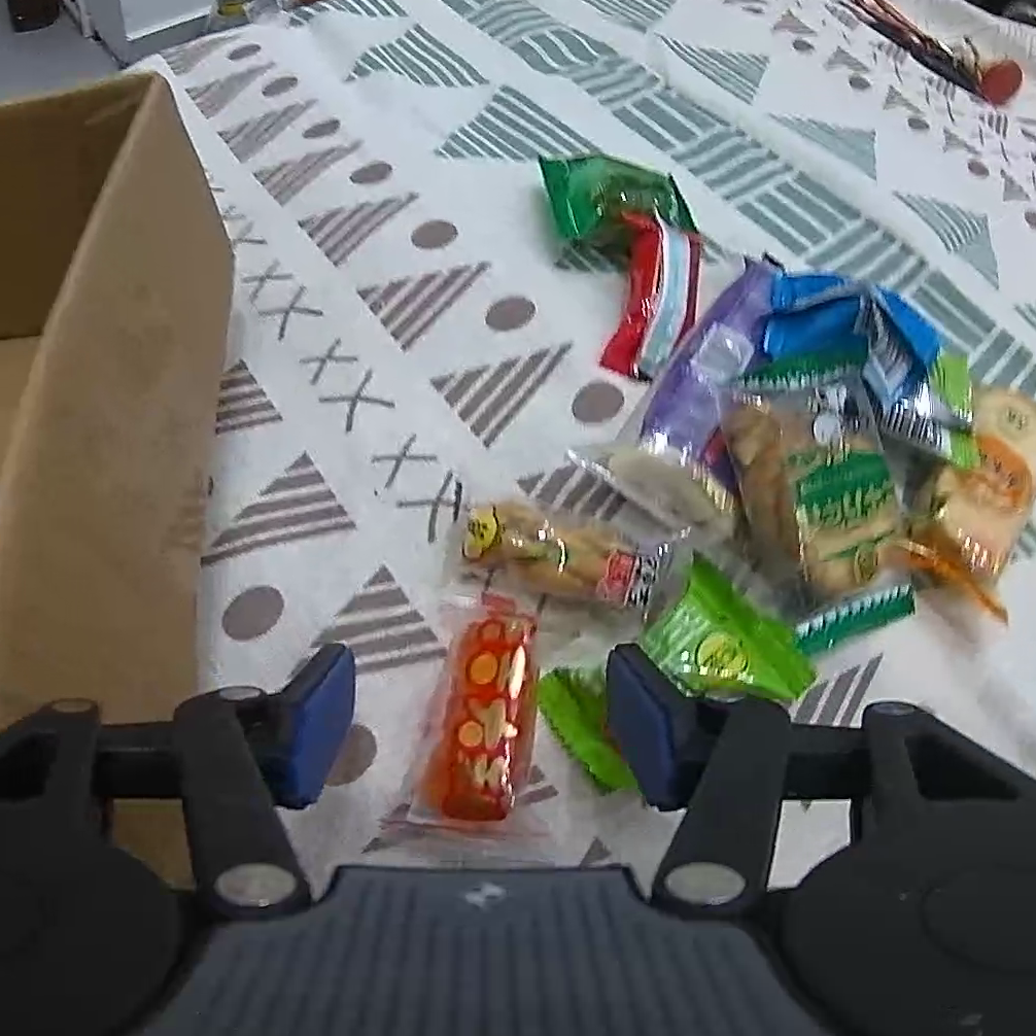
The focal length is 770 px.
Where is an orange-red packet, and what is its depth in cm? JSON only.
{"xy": [485, 724], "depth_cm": 16.4}
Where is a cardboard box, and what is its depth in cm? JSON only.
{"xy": [119, 369], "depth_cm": 14.8}
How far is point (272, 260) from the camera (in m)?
0.27
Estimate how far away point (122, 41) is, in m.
1.08
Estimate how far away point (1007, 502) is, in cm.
19.7
